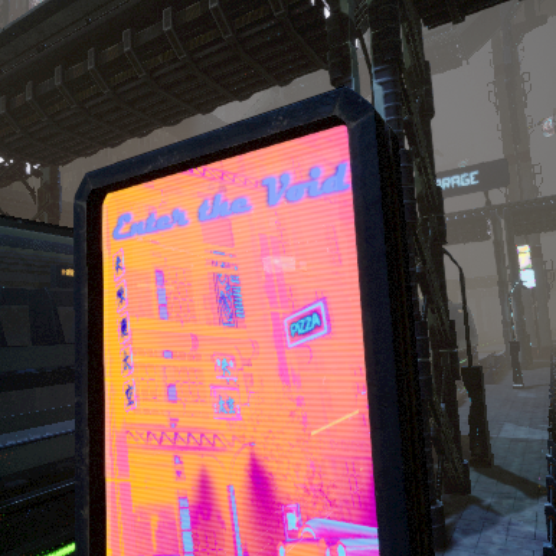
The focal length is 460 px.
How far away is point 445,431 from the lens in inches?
337

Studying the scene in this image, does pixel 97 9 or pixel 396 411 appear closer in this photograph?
pixel 396 411

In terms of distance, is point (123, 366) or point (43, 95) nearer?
point (123, 366)

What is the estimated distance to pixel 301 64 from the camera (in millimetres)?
11567

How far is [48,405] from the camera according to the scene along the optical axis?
55.1 feet

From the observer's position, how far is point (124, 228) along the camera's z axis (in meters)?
3.76

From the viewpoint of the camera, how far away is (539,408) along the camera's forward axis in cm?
1859

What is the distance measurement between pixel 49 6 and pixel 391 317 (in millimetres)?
13396

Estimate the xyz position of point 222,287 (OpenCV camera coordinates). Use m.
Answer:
(-1.20, 0.21, 10.03)

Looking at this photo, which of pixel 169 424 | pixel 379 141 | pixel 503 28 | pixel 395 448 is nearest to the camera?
pixel 395 448

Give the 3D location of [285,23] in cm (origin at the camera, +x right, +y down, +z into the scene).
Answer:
(17, -541, 986)

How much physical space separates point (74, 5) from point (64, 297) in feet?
27.6

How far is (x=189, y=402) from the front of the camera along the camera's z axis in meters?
10.3

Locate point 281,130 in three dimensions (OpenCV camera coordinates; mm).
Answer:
(21, -838, 2628)

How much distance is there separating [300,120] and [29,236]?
4593 millimetres

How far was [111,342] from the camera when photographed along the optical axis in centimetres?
371

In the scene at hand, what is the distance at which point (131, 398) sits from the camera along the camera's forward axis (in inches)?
143

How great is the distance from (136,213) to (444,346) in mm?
46786

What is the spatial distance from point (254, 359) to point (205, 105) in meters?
7.71

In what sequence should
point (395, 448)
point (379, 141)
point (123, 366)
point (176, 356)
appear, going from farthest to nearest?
point (176, 356) → point (123, 366) → point (379, 141) → point (395, 448)

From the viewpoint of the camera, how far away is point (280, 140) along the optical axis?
2751 millimetres

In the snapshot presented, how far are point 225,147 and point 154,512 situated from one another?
486 cm
